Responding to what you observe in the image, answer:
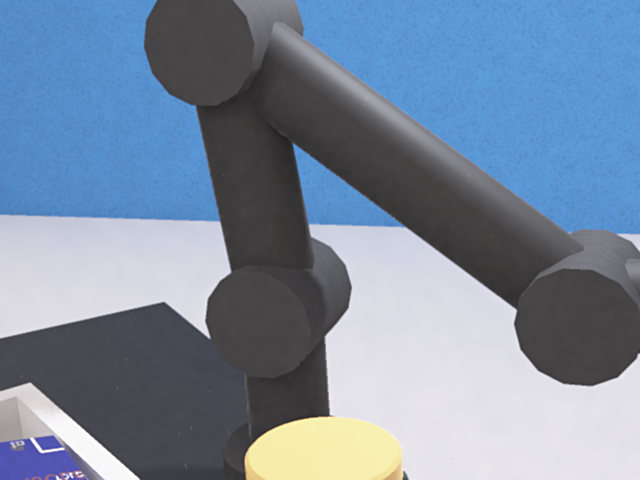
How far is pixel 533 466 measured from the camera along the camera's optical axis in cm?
212.5

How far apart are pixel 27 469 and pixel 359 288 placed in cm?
267.6

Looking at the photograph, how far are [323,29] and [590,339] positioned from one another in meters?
3.164

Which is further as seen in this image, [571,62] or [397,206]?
[571,62]

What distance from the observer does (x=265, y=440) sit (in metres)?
0.525

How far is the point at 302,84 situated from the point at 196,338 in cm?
45.9

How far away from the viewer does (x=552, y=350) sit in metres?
0.638

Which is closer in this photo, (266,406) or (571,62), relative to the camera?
(266,406)

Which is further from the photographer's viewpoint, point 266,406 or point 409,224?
point 266,406

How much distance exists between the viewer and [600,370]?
63.1 centimetres

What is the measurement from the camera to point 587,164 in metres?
3.546

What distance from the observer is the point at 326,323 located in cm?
71.2

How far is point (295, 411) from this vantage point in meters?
0.722

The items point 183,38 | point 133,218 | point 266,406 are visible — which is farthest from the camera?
point 133,218

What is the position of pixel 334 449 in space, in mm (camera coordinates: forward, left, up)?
(512, -7, -102)

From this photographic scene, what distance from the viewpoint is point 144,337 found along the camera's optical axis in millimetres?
1063

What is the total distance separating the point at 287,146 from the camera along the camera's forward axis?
0.689 metres

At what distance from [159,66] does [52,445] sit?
0.792 feet

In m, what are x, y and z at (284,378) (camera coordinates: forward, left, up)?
(0.714, 0.024, -0.094)

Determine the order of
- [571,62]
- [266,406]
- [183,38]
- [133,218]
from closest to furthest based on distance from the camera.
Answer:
[183,38] < [266,406] < [571,62] < [133,218]

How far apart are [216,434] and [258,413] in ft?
0.430

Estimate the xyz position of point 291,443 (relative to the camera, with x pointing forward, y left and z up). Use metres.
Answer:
(0.520, 0.014, -0.100)

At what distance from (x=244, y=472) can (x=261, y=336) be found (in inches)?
4.01
